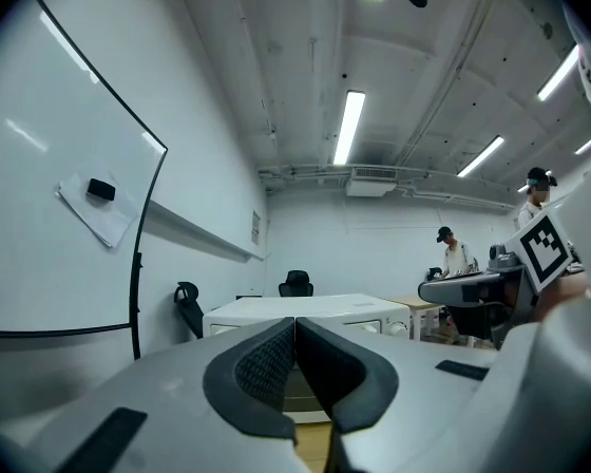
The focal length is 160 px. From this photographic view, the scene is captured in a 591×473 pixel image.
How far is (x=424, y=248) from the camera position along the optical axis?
118.48 inches

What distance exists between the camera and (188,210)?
1033mm

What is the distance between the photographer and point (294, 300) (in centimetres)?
43.5

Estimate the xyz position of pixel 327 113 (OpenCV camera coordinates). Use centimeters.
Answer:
(45.9, -172.7, 190.0)

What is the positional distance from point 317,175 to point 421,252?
281.6 centimetres

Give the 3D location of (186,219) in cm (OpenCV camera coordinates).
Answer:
(-78.7, -13.0, 100.9)

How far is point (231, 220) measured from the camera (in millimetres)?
1750

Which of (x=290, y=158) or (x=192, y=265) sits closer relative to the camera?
(x=192, y=265)

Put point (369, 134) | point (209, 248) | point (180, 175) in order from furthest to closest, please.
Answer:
point (369, 134)
point (209, 248)
point (180, 175)

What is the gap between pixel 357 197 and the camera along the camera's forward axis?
11.205 ft

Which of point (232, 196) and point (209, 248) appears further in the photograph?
point (232, 196)

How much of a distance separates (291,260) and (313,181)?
72.61 inches

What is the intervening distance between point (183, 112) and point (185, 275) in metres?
1.273

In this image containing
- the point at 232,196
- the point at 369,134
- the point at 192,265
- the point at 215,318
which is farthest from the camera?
the point at 369,134

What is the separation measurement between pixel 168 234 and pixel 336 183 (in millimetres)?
3330

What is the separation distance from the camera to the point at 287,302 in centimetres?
40.3

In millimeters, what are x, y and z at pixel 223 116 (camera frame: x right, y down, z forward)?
(-795, -1346, 1440)

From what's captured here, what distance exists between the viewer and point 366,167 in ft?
8.638

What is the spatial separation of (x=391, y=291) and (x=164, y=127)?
3911 mm

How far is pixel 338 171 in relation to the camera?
9.702ft

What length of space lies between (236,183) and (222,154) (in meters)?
0.448

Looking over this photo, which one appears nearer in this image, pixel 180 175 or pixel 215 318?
pixel 215 318

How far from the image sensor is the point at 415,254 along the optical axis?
2993 millimetres
